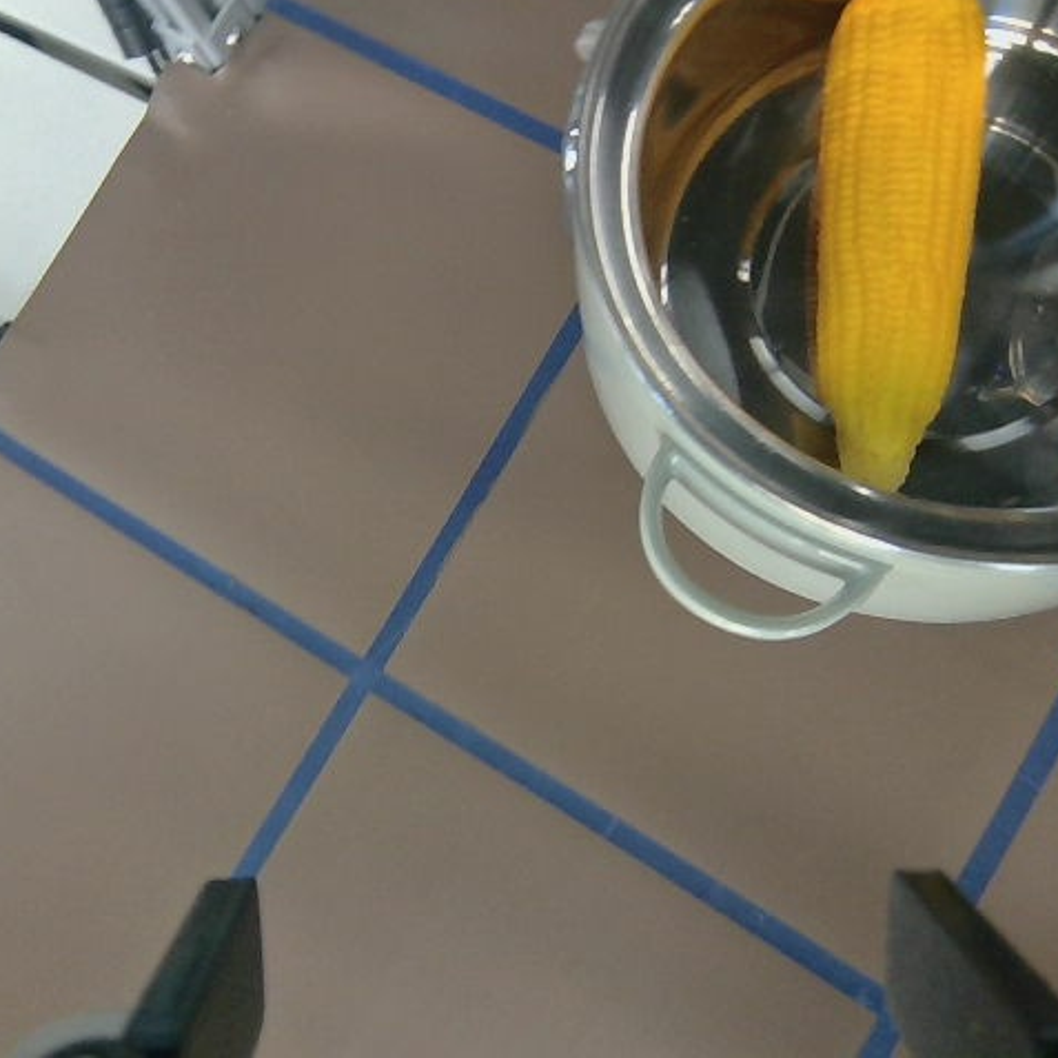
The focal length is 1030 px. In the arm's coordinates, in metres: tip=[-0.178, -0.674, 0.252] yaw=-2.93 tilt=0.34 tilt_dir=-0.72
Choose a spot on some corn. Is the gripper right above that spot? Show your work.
Corn: pixel (906, 83)
Where the gripper would land: (651, 778)
Gap right in the picture ≈ 0.095 m
Gap up in the picture ≈ 0.226 m
Picture right, in the arm's axes = (cos(yaw), sin(yaw)) = (cos(-2.93), sin(-2.93)) = (-0.978, -0.210)
Picture up, in the arm's axes = (-sin(yaw), cos(yaw)) = (0.210, -0.978)
Move = gap right × picture right + gap up × picture up = 0.095 × (-0.978, -0.210) + 0.226 × (0.210, -0.978) = (-0.045, -0.241) m
Target = tip + move = (-0.178, -0.674) + (-0.045, -0.241) = (-0.223, -0.915) m
Length of the move = √((-0.045)² + (-0.241)²) = 0.245 m
Lined up (within 0.02 m)? 0.245 ≥ 0.02, so no
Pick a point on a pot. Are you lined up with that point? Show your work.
Pot: pixel (724, 194)
Where the gripper would land: (651, 778)
Gap right in the picture ≈ 0.038 m
Gap up in the picture ≈ 0.214 m
Picture right, in the arm's axes = (cos(yaw), sin(yaw)) = (cos(-2.93), sin(-2.93)) = (-0.978, -0.210)
Picture up, in the arm's axes = (-sin(yaw), cos(yaw)) = (0.210, -0.978)
Move = gap right × picture right + gap up × picture up = 0.038 × (-0.978, -0.210) + 0.214 × (0.210, -0.978) = (0.008, -0.217) m
Target = tip + move = (-0.178, -0.674) + (0.008, -0.217) = (-0.170, -0.891) m
Length of the move = √(0.008² + (-0.217)²) = 0.217 m
Lined up (within 0.02 m)? 0.217 ≥ 0.02, so no
